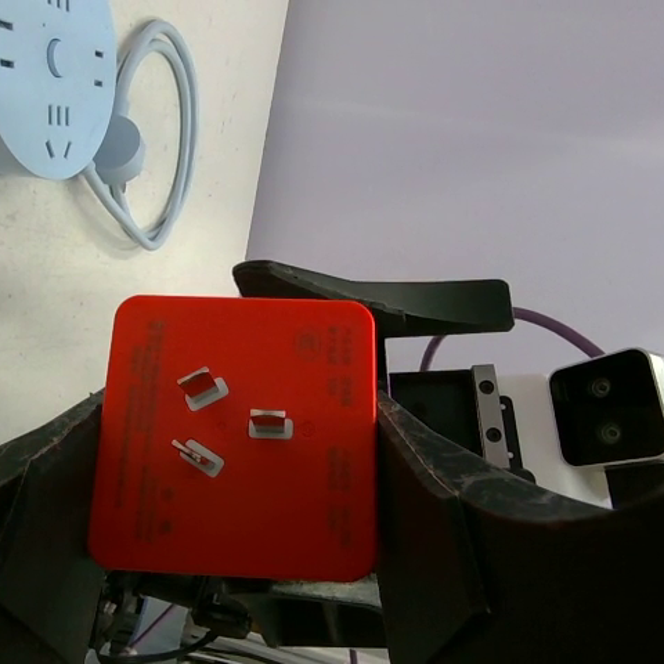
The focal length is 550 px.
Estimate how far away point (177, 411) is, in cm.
11.9
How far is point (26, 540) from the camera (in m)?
0.084
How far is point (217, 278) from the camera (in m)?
0.634
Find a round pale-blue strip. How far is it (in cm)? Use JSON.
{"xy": [10, 76], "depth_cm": 20.1}
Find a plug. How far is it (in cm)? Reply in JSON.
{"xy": [300, 512], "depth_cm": 11.2}
